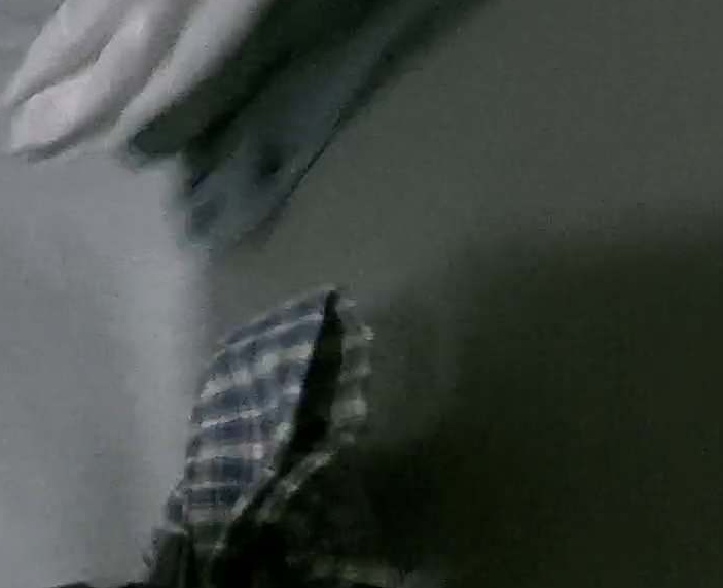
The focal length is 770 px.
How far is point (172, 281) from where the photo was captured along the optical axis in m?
0.549

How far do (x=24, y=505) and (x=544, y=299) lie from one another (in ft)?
1.579

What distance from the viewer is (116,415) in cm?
54.8

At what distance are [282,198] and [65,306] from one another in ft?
0.951

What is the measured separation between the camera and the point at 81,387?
0.542m

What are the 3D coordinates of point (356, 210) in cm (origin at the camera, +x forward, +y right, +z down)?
(27.1, -0.1, -3.0)

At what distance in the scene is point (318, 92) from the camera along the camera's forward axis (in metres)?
0.258

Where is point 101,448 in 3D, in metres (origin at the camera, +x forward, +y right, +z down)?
(0.543, -0.195, 0.116)

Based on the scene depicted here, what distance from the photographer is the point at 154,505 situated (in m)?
0.552

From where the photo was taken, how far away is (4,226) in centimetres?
53.9

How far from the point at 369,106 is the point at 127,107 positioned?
0.265ft

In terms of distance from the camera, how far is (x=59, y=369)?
1.766ft

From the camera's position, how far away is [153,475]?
21.65 inches

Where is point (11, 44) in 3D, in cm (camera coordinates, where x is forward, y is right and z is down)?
(54.5, -27.2, -20.7)

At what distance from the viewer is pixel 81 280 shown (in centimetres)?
55.3
